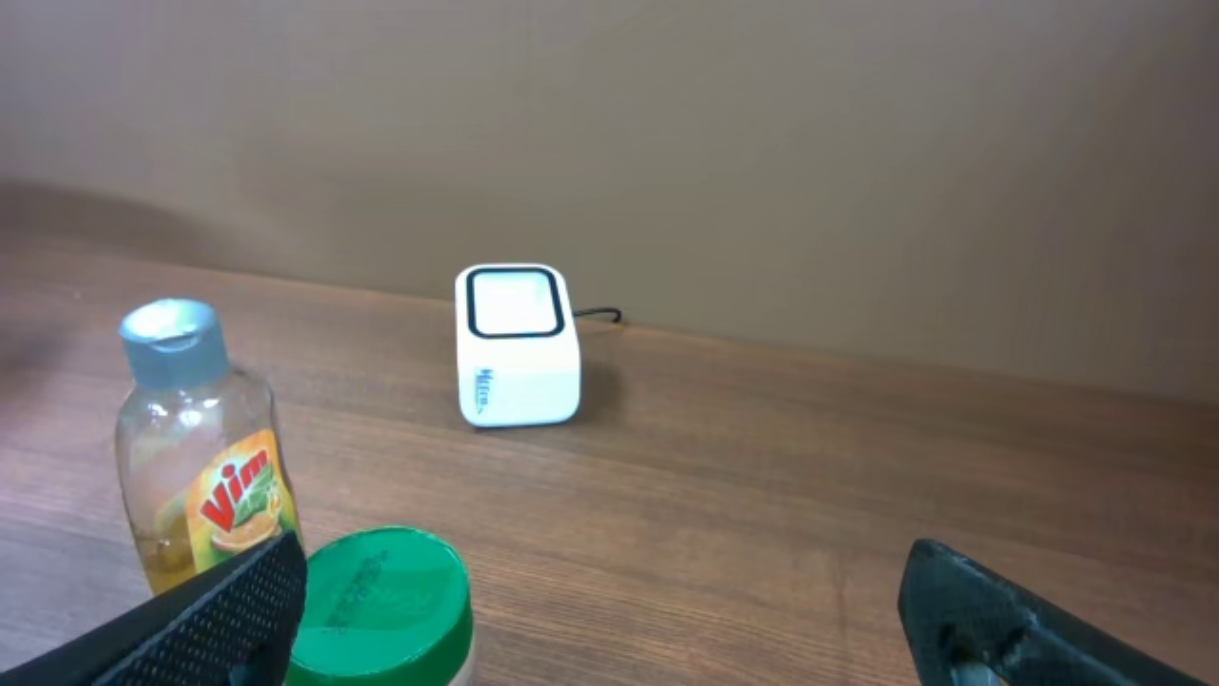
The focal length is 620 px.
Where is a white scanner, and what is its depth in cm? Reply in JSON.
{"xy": [519, 345], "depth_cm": 44.7}
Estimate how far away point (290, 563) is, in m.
0.091
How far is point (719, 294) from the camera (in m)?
0.614
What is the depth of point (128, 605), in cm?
30.1
